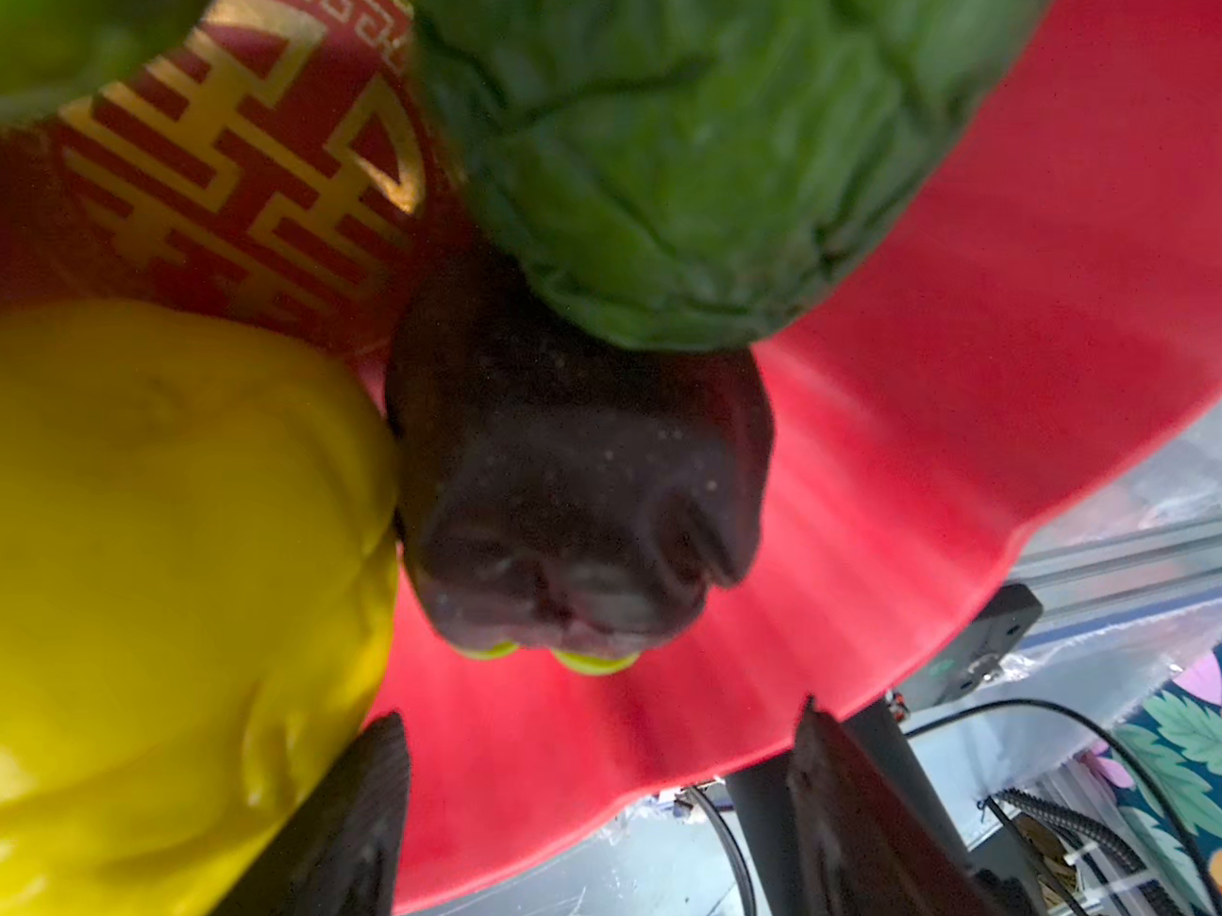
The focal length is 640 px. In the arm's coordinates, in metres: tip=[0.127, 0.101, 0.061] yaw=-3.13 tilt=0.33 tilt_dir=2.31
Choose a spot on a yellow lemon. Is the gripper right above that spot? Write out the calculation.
Yellow lemon: at (70, 620)
Spot straight below the gripper: (527, 465)
Error right in the image ≈ -0.046 m
Error up in the image ≈ 0.047 m, after correcting for the viewing angle (in raw pixels, the point is below the landing spot)
Image right, in the arm's axes = (cos(yaw), sin(yaw)) = (cos(-3.13), sin(-3.13)) = (-1.000, -0.012)
Image up, in the arm's axes = (-sin(yaw), cos(yaw)) = (0.012, -1.000)
Move = error right × image right + error up × image up = -0.046 × (-1.000, -0.012) + 0.047 × (0.012, -1.000) = (0.047, -0.046) m
Target = tip + move = (0.127, 0.101) + (0.047, -0.046) = (0.174, 0.055) m
Length of the move = √(0.047² + (-0.046)²) = 0.066 m
Lined up (within 0.02 m)? 0.066 ≥ 0.02, so no
